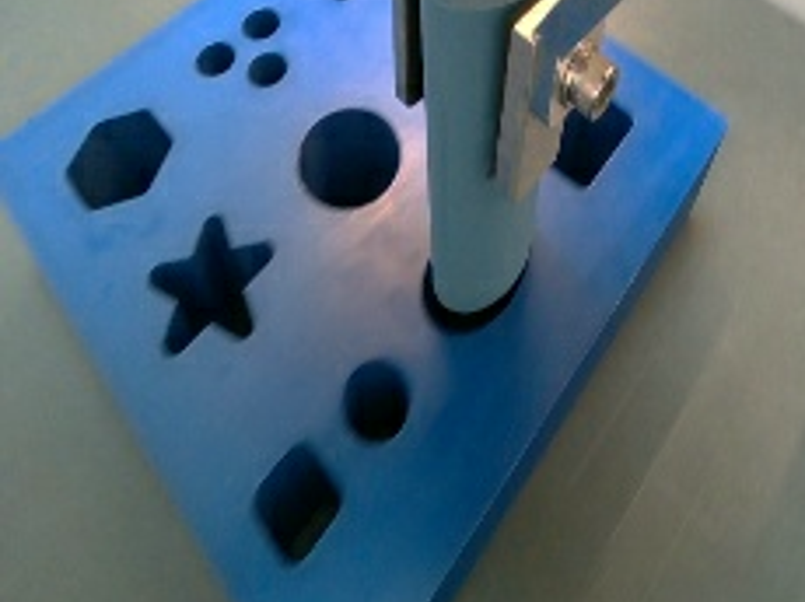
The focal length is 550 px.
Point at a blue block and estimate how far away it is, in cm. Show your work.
Pixel: (239, 257)
Edge pixels: (48, 109), (554, 422)
Size in pixels = √((554 − 48)² + (422 − 109)²) = 595 px
Real size ≈ 23.7 cm
Depth = focal length × real size / size in pixels = 550 × 23.7 / 595 = 21.9 cm
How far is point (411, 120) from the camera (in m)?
0.237
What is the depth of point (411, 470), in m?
0.170
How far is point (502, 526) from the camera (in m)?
0.209
